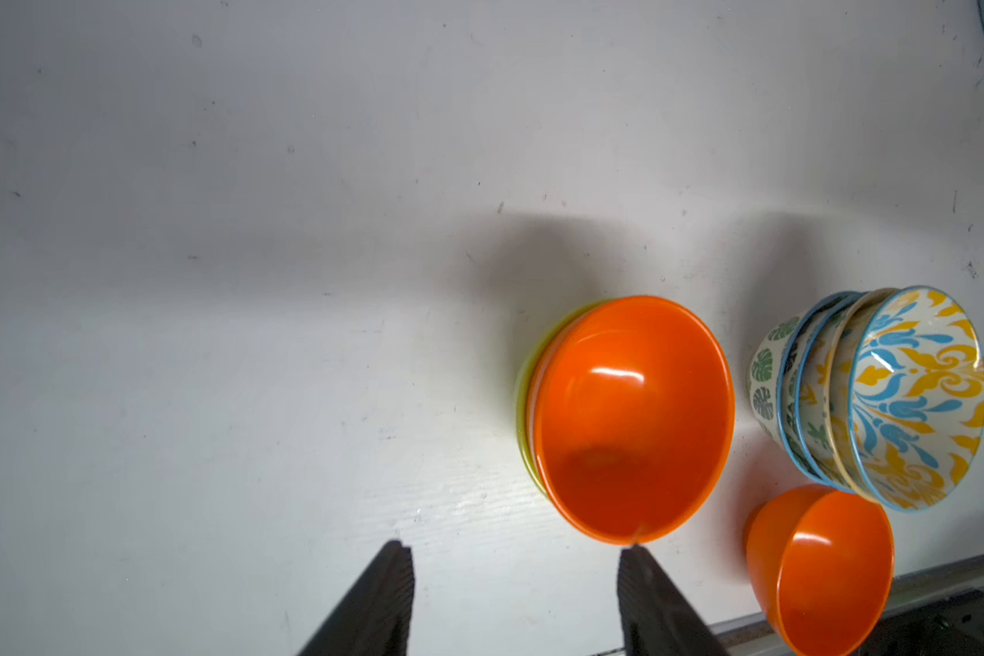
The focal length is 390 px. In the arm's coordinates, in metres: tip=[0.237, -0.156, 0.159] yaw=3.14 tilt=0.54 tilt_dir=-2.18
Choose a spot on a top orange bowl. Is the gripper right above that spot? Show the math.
Top orange bowl: pixel (632, 399)
Going straight down, the gripper lands at: (441, 421)
Error right in the picture ~ 0.109 m
Error up in the picture ~ 0.012 m
Picture right, in the arm's axes = (cos(yaw), sin(yaw)) = (cos(3.14), sin(3.14)) = (-1.000, 0.002)
Picture up, in the arm's axes = (-sin(yaw), cos(yaw)) = (-0.002, -1.000)
Move = error right * picture right + error up * picture up = 0.109 * (-1.000, 0.002) + 0.012 * (-0.002, -1.000) = (-0.109, -0.012) m
Goal = tip + move = (0.237, -0.156) + (-0.109, -0.012) = (0.128, -0.168) m
Length of the move = sqrt((-0.109)**2 + (-0.012)**2) = 0.110 m
Lined up (within 0.02 m)? 0.110 >= 0.02, so no
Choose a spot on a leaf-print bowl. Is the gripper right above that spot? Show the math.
Leaf-print bowl: pixel (918, 370)
Going straight down, the gripper lands at: (441, 421)
Error right in the picture ~ 0.301 m
Error up in the picture ~ 0.024 m
Picture right, in the arm's axes = (cos(yaw), sin(yaw)) = (cos(3.14), sin(3.14)) = (-1.000, 0.002)
Picture up, in the arm's axes = (-sin(yaw), cos(yaw)) = (-0.002, -1.000)
Move = error right * picture right + error up * picture up = 0.301 * (-1.000, 0.002) + 0.024 * (-0.002, -1.000) = (-0.301, -0.023) m
Goal = tip + move = (0.237, -0.156) + (-0.301, -0.023) = (-0.064, -0.179) m
Length of the move = sqrt((-0.301)**2 + (-0.023)**2) = 0.302 m
Lined up (within 0.02 m)? 0.302 >= 0.02, so no
